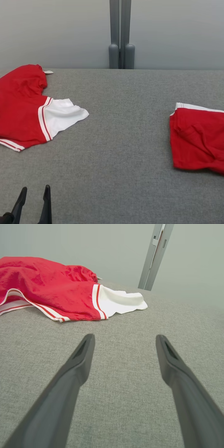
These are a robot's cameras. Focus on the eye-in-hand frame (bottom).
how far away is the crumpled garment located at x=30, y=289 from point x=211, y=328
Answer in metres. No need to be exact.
0.38 metres.
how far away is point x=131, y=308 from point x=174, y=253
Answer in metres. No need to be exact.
0.55 metres.
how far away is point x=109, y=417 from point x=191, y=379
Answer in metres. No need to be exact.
0.13 metres.
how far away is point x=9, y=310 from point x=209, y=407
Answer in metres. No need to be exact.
0.31 metres.
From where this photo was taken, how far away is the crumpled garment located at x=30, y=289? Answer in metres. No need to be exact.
0.27 metres.
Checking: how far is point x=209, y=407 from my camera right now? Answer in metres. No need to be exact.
0.06 metres.
